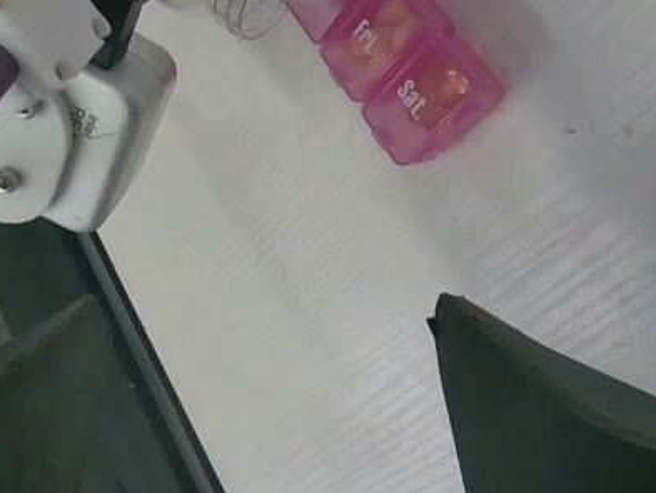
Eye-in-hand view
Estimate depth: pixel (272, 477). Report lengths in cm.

32.4

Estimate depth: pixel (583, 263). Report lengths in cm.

20.9

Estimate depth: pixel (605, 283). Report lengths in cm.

20.6

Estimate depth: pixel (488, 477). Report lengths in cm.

11.8

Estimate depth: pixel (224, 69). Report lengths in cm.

30.0

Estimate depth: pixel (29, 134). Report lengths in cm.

12.0

